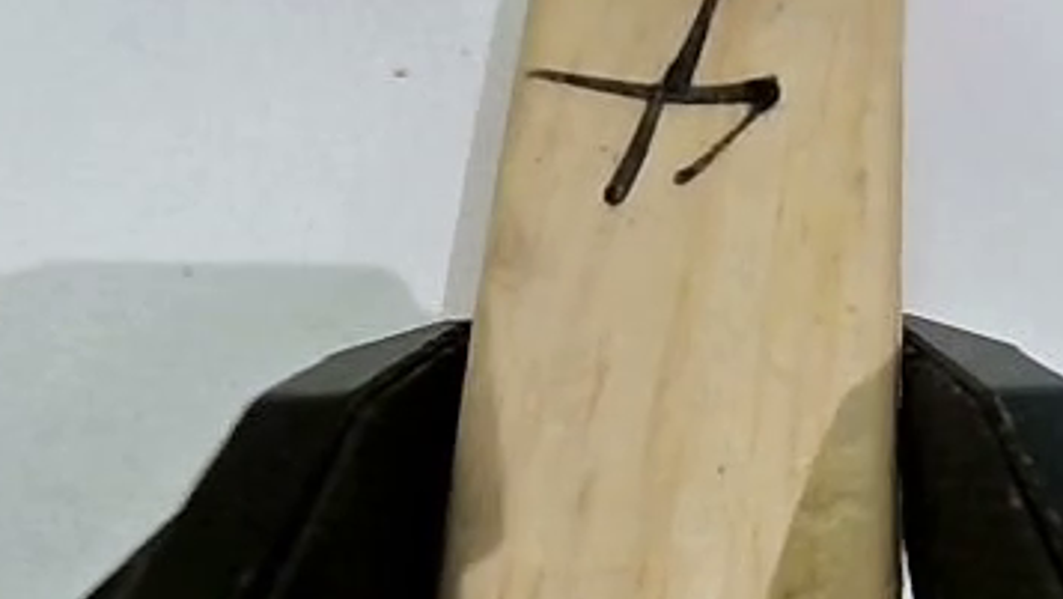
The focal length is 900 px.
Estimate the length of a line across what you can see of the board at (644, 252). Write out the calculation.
Real span ~ 4.0 cm
Opposite edges: (491, 251), (899, 254)
Span in the image = sqrt((899 - 491)**2 + (254 - 251)**2) = 408 px
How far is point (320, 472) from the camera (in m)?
0.068
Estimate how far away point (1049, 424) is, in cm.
7.2
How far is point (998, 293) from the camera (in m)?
0.106
